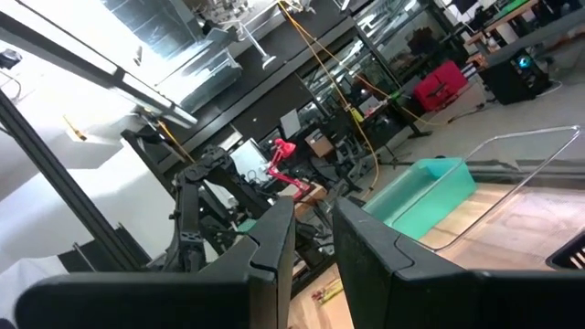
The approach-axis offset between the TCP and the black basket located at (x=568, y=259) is 13 centimeters.
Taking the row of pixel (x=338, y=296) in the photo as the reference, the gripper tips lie above it.
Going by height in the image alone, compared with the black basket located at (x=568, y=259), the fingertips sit higher.
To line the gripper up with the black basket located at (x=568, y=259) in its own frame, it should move 25 centimeters right and 12 centimeters down.
